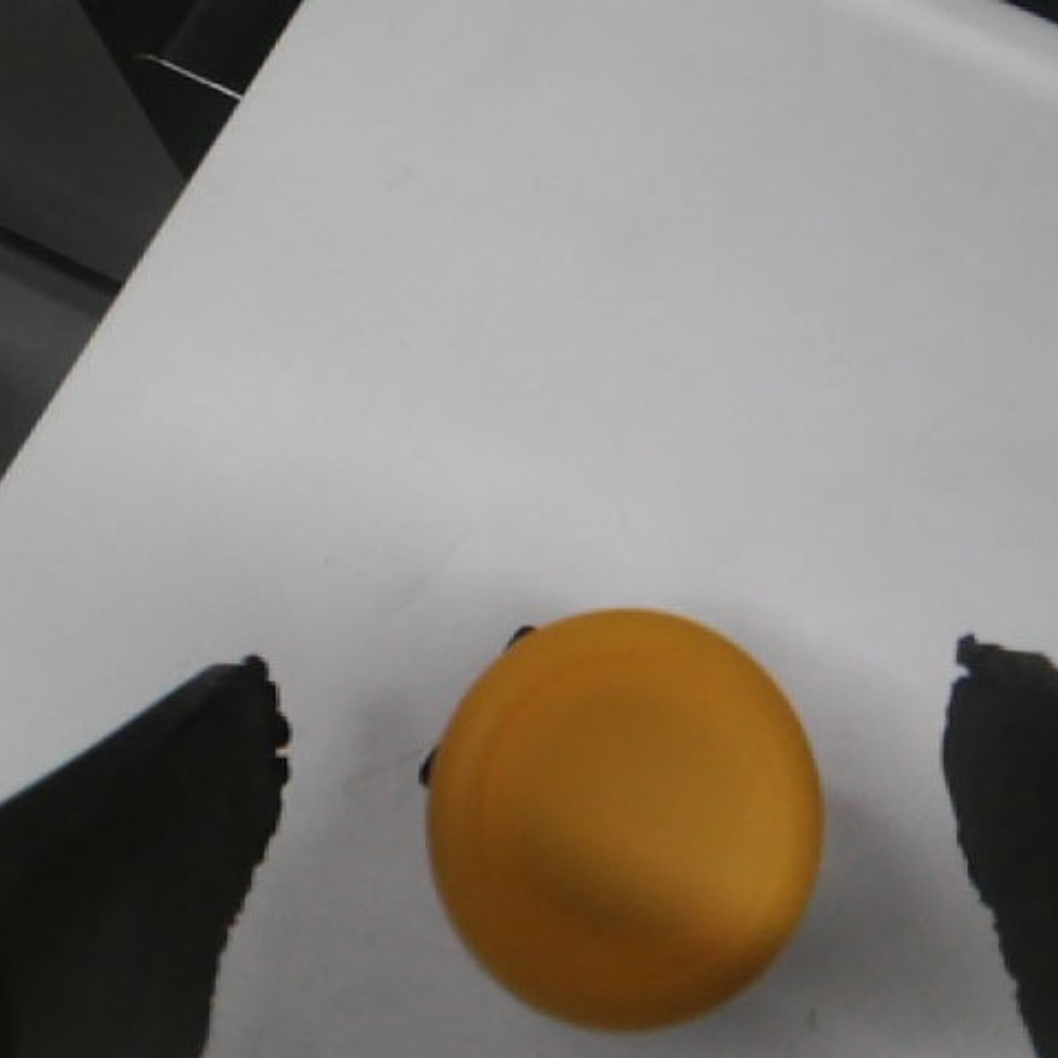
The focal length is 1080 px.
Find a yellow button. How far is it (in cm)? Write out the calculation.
Position in the image: (627, 787)
Endpoints: (428, 819), (821, 819)
Size in pixels = 821 - 428 = 393 px
Actual size ≈ 3.8 cm
Depth = focal length * actual size / size in pixels = 1080 * 3.8 / 393 = 10.4 cm
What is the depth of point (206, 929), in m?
0.096
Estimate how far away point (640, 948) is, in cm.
10.1
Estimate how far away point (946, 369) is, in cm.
20.0
